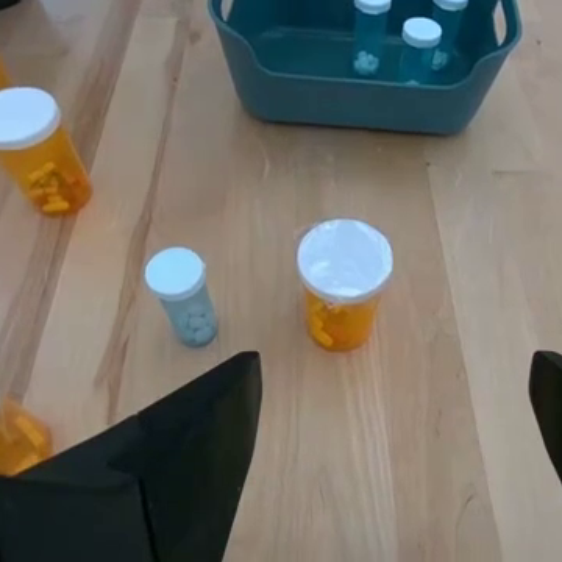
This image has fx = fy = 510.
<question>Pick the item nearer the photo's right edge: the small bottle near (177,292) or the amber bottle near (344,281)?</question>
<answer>the amber bottle</answer>
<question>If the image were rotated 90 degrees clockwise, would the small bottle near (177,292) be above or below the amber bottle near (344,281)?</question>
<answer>above</answer>
